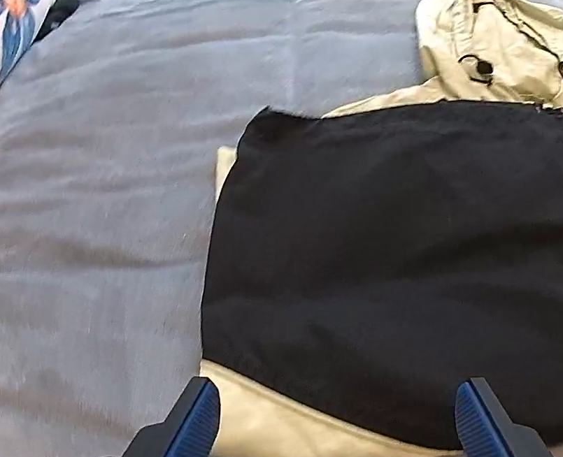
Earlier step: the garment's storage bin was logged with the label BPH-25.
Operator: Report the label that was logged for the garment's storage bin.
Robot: The storage bin's label was logged as BPH-25.
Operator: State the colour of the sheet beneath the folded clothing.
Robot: Bluish grey
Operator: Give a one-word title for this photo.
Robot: Laundry
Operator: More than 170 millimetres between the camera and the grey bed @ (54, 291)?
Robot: Yes
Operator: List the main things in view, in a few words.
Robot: Black and beige clothing, sheet, gripper fingers, patterned fabric
